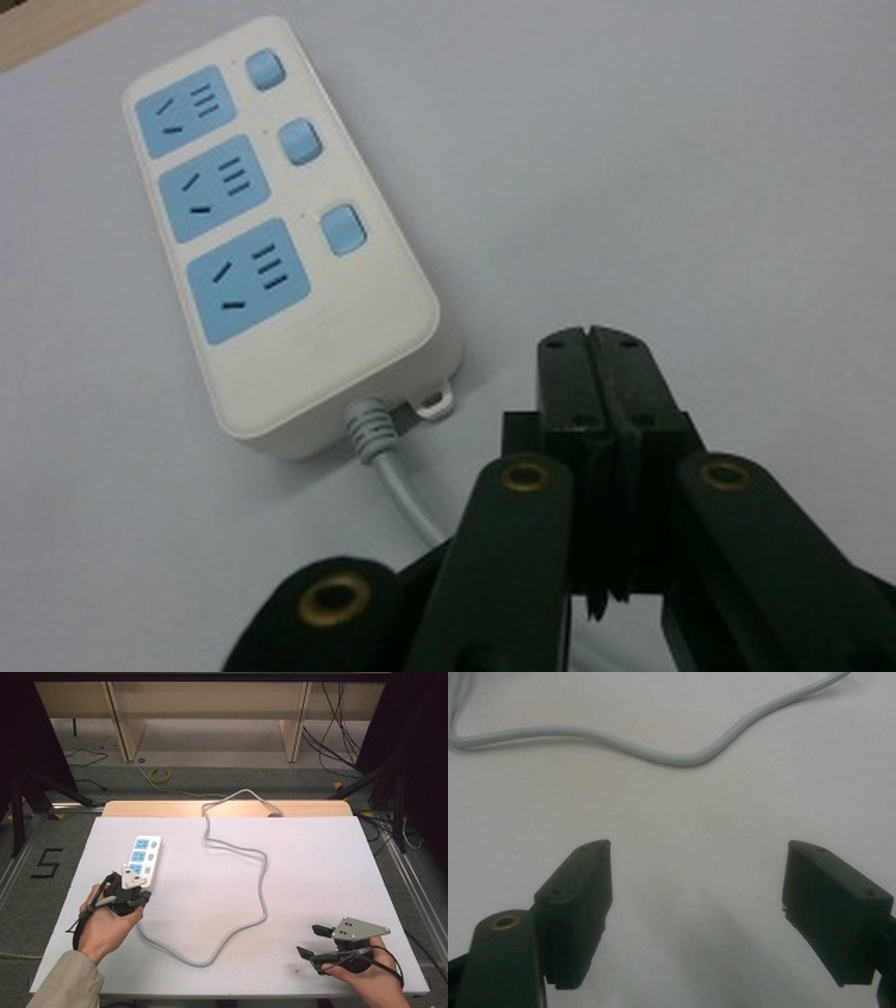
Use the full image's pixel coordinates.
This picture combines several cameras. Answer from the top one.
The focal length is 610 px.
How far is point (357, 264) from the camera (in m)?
0.183
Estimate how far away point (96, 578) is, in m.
0.184
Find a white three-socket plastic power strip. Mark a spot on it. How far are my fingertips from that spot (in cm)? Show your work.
Where the fingertips would meet: at (590, 377), depth ~ 11.4 cm
White three-socket plastic power strip: at (281, 239), depth ~ 19.1 cm
Forward = object depth - fingertip depth = 19.1 - 11.4 = 7.7 cm
Right of the fingertips ~ -9.0 cm
Down from the fingertips ~ -3.8 cm
Distance = sqrt(forward**2 + right**2 + down**2) = sqrt(7.7**2 + (-9.0)**2 + (-3.8)**2) = 12.4 cm
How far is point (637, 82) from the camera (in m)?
0.237
